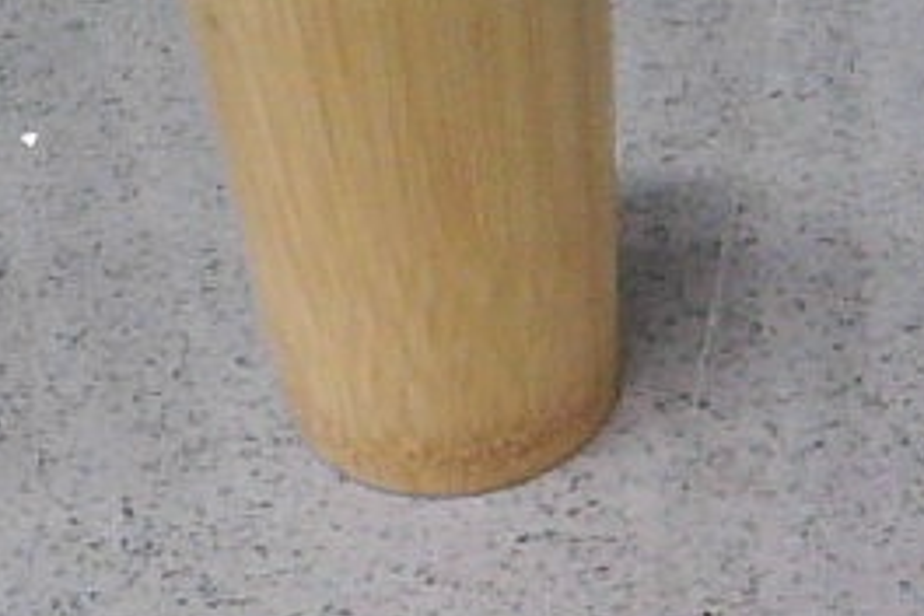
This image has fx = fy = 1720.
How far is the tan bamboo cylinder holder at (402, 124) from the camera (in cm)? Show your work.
Physical size ~ 7.4 cm
Edges: (228, 169), (611, 72)
Size in the image = sqrt((611 - 228)**2 + (169 - 72)**2) = 395 px
Depth = focal length * physical size / size in the image = 1720 * 7.4 / 395 = 32.2 cm
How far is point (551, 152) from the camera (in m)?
0.321
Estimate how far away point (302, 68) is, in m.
0.294
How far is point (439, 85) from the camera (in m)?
0.297
